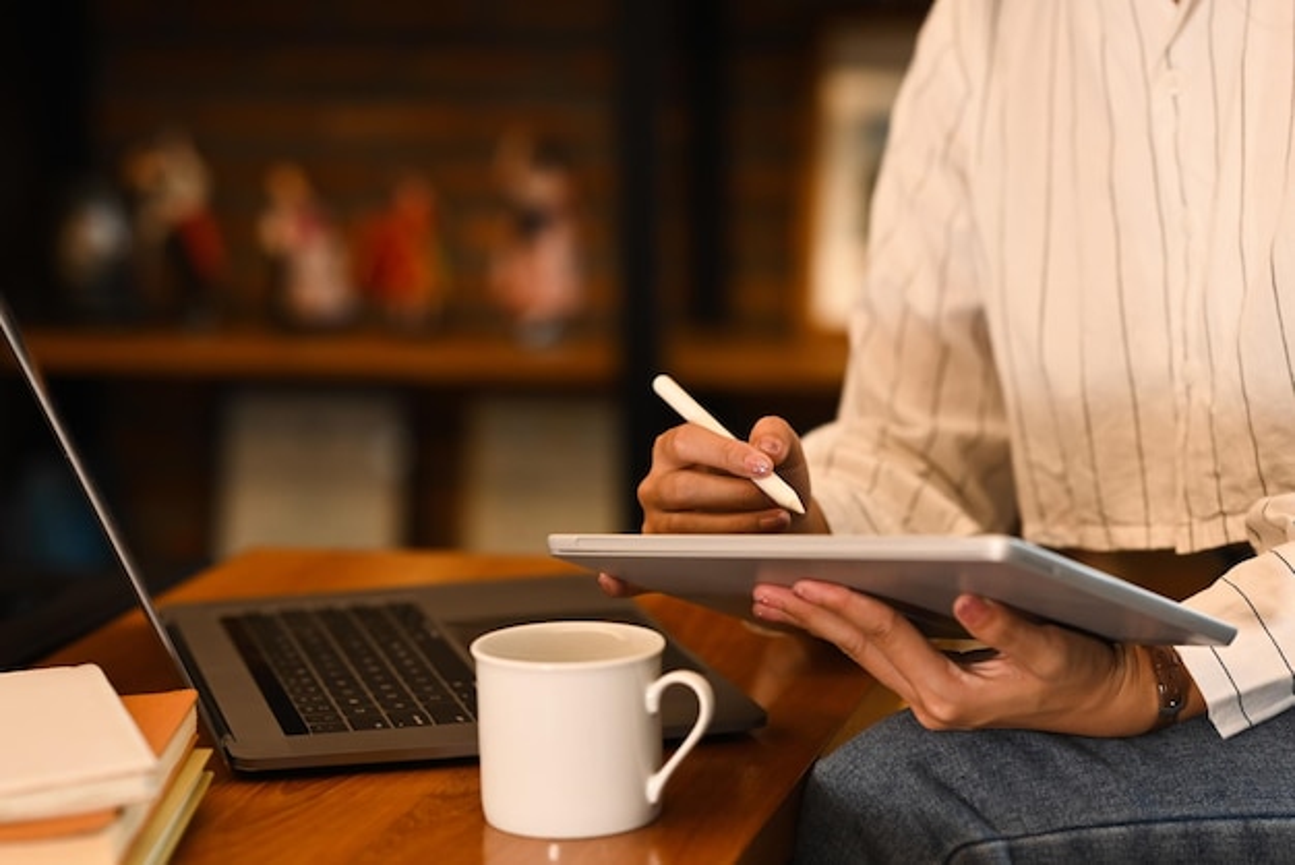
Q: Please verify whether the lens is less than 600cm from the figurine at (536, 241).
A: Yes
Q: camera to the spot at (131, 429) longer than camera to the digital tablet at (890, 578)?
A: Yes
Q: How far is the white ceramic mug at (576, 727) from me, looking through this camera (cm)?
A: ~117.2cm
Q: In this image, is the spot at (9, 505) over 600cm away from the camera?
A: No
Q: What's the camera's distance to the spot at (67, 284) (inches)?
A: ~111.2in
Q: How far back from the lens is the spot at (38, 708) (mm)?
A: ~1171mm
